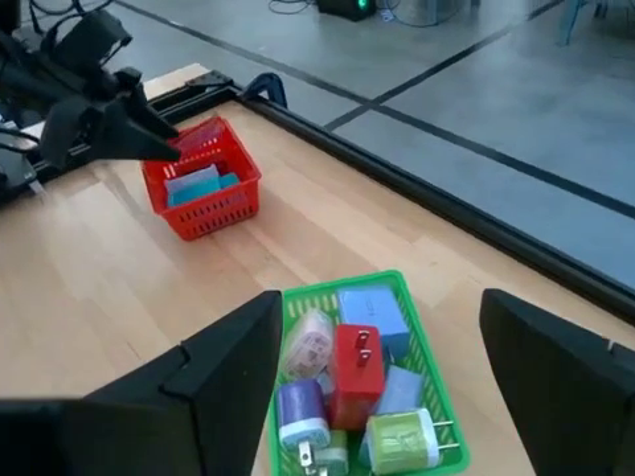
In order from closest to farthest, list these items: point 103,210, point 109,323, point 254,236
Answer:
point 109,323
point 254,236
point 103,210

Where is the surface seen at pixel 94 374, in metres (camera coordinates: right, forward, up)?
(-0.189, 0.378, -0.117)

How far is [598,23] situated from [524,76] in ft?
3.286

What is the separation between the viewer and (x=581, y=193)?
169.1 centimetres

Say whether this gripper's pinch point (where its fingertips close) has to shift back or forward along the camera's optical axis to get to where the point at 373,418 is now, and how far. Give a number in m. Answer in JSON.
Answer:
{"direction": "forward", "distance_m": 0.132}

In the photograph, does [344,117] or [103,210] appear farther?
[344,117]

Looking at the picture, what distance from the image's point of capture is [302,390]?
0.272 metres

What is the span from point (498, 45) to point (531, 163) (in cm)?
135.8

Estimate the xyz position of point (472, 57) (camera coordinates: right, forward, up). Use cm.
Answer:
(101.2, 271.2, 117.3)

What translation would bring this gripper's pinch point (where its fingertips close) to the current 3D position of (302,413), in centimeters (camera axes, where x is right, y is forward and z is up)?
(-2.7, 15.3, -8.8)

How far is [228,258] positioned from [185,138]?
183 mm

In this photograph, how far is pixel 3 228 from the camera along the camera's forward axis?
21.43 inches

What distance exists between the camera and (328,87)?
2641 millimetres

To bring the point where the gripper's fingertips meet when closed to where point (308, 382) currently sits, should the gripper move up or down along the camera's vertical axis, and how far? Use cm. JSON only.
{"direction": "down", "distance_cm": 7.5}

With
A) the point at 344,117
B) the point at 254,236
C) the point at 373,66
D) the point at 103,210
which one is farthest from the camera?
the point at 373,66

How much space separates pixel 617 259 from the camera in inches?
56.33

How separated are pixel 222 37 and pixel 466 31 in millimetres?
1883

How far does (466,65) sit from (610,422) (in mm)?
2959

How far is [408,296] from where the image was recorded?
31.9 centimetres

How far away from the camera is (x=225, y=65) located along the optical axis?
305.3 cm

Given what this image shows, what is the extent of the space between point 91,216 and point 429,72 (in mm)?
2514

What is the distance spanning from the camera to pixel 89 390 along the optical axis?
14.50 inches

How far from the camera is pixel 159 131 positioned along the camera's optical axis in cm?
47.6

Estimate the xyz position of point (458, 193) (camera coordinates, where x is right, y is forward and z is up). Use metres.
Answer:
(0.602, 1.793, 0.189)

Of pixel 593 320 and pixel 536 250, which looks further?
pixel 536 250

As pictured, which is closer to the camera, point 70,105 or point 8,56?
point 70,105

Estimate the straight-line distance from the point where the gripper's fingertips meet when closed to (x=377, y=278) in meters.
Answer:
0.233
